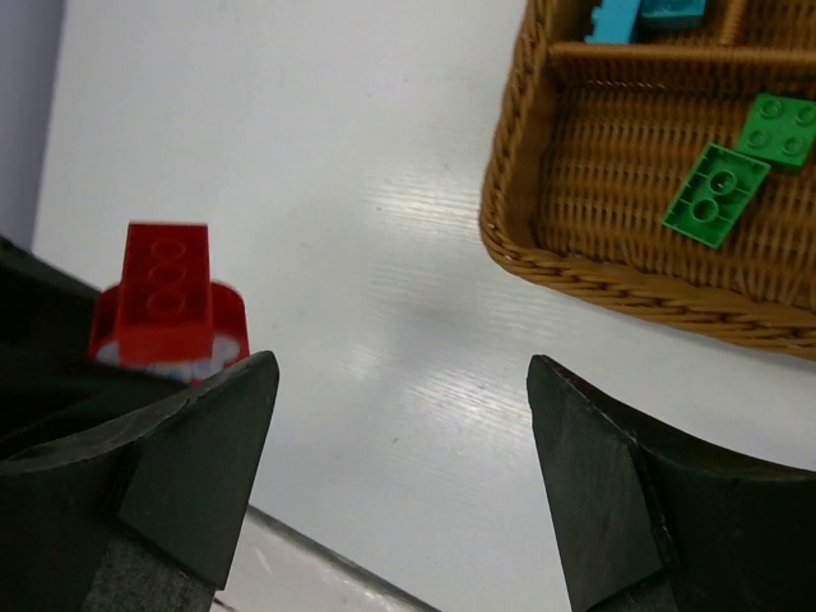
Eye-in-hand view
Query: Sweeping your gaze down the frame from its upper edge, which would you notice first, the green lego near (723, 181) or the teal-blue lego near (621, 31)?
Result: the teal-blue lego
Query: Seen through the front of a slide of this image, which side holds the wicker tray near (607, 124), left or right?
Result: right
Query: Which way should the gripper drift, left or right, to steer clear of the wicker tray near (607, 124)?
Result: left
Query: To find the teal-blue lego near (621, 31) in a copy of this photo flipped top-to-bottom, should you look on the left or right?
Result: right
